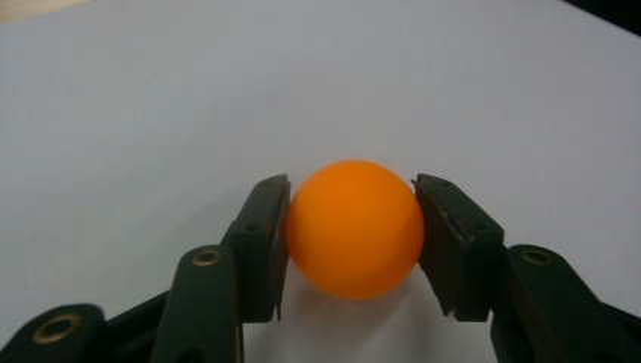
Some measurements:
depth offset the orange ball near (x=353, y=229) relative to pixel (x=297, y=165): -67 millimetres
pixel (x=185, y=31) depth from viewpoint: 180 millimetres
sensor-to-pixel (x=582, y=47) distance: 215 millimetres
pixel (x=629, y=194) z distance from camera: 150 millimetres
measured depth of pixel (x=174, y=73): 162 millimetres
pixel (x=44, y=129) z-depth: 136 millimetres
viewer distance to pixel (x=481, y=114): 169 millimetres
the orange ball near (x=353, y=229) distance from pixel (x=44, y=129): 142 millimetres
